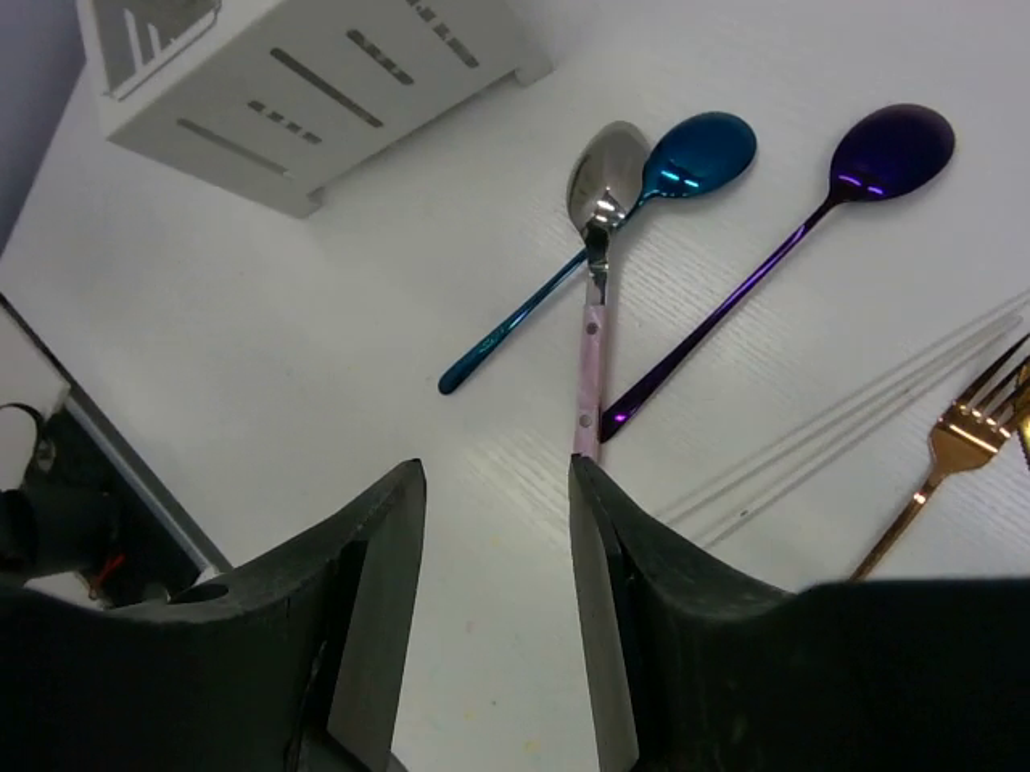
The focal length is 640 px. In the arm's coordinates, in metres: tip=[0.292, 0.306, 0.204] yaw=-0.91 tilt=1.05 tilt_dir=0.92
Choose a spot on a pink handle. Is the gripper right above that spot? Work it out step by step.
Pink handle: at (596, 314)
Spot straight below the gripper: (662, 469)
Gap right in the image ≈ -0.030 m
Gap up in the image ≈ 0.080 m
Image right, in the arm's axes = (cos(yaw), sin(yaw)) = (cos(-0.91), sin(-0.91)) = (0.614, -0.790)
Image up, in the arm's axes = (-sin(yaw), cos(yaw)) = (0.790, 0.614)
Move = gap right × image right + gap up × image up = -0.030 × (0.614, -0.790) + 0.080 × (0.790, 0.614) = (0.045, 0.073) m
New position = tip + move = (0.292, 0.306) + (0.045, 0.073) = (0.337, 0.379) m
Length of the move = √(0.045² + 0.073²) = 0.086 m
Lined up (within 0.02 m)? 0.086 ≥ 0.02, so no
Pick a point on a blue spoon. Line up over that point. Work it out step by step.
Blue spoon: at (710, 148)
Spot straight below the gripper: (662, 469)
Gap right in the image ≈ 0.033 m
Gap up in the image ≈ 0.154 m
Image right, in the arm's axes = (cos(yaw), sin(yaw)) = (cos(-0.91), sin(-0.91)) = (0.614, -0.790)
Image up, in the arm's axes = (-sin(yaw), cos(yaw)) = (0.790, 0.614)
Move = gap right × image right + gap up × image up = 0.033 × (0.614, -0.790) + 0.154 × (0.790, 0.614) = (0.142, 0.068) m
New position = tip + move = (0.292, 0.306) + (0.142, 0.068) = (0.434, 0.374) m
Length of the move = √(0.142² + 0.068²) = 0.157 m
Lined up already (within 0.02 m)? 0.157 ≥ 0.02, so no
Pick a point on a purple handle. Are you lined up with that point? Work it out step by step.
Purple handle: at (628, 406)
Spot straight below the gripper: (662, 469)
Gap right in the image ≈ -0.015 m
Gap up in the image ≈ 0.032 m
Image right, in the arm's axes = (cos(yaw), sin(yaw)) = (cos(-0.91), sin(-0.91)) = (0.614, -0.790)
Image up, in the arm's axes = (-sin(yaw), cos(yaw)) = (0.790, 0.614)
Move = gap right × image right + gap up × image up = -0.015 × (0.614, -0.790) + 0.032 × (0.790, 0.614) = (0.016, 0.031) m
New position = tip + move = (0.292, 0.306) + (0.016, 0.031) = (0.308, 0.337) m
Length of the move = √(0.016² + 0.031²) = 0.035 m
Lined up (within 0.02 m)? 0.035 ≥ 0.02, so no
